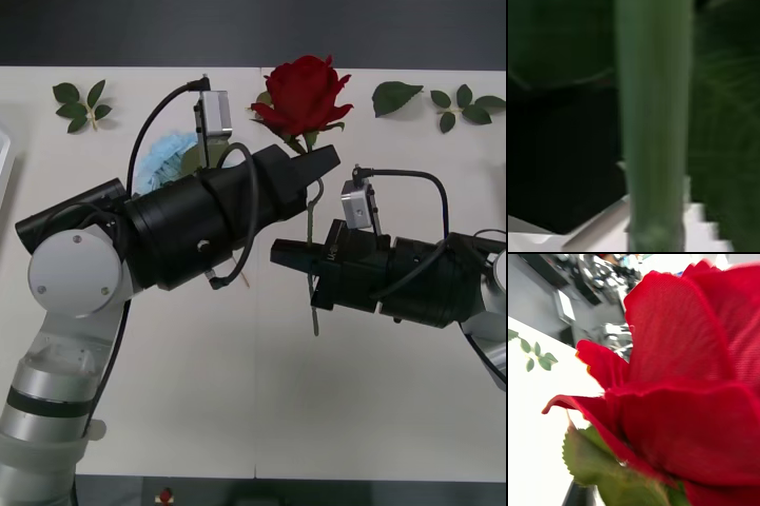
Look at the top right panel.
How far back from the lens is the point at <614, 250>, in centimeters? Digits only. 53.7
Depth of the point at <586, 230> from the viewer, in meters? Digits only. 0.611
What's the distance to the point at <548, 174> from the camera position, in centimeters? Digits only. 7.9
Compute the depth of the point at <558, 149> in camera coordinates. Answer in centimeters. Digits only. 7.9
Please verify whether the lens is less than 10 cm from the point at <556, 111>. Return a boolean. True
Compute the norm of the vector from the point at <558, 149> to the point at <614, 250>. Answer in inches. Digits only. 18.8
